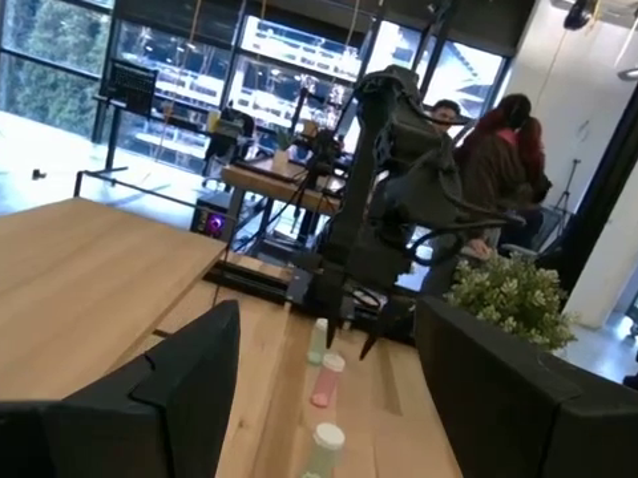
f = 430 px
Give me the range from the camera to the spot at pixel (524, 65). I need it in metres.
4.390 m

Relative to the camera, is the spot at pixel (97, 255) nearer than the spot at pixel (7, 324)?
no

Which is farther out, the spot at pixel (606, 264) or the spot at pixel (481, 442)?
the spot at pixel (606, 264)

what is distance of the spot at pixel (148, 57) to the camera
I need it in metres.
3.932 m

